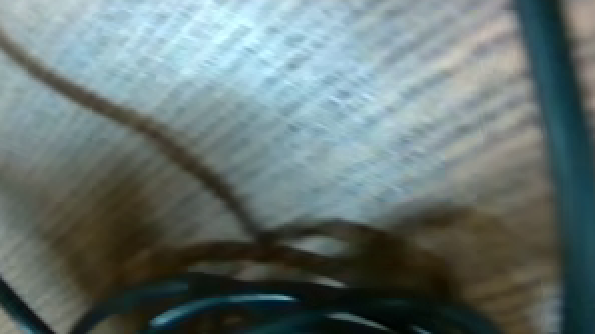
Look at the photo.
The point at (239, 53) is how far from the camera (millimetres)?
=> 108 millimetres.
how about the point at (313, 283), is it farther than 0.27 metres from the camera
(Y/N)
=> N.
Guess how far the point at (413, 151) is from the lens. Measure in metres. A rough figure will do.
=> 0.10 metres.
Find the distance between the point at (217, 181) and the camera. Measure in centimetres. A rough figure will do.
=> 12 centimetres.
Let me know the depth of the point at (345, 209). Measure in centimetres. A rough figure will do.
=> 11 centimetres.
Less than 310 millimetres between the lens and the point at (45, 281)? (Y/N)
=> Y.
